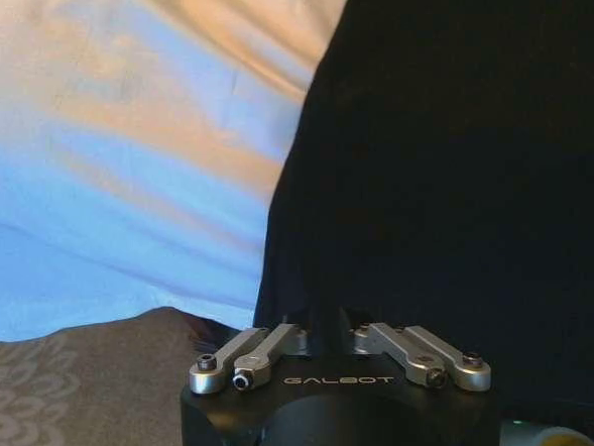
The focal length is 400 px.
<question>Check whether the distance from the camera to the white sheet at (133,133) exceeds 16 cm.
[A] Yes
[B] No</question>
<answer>A</answer>
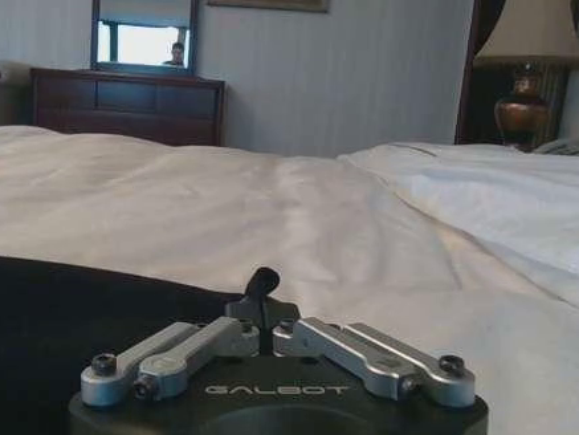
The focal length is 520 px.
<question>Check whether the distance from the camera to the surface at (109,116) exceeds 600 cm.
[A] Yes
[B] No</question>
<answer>B</answer>
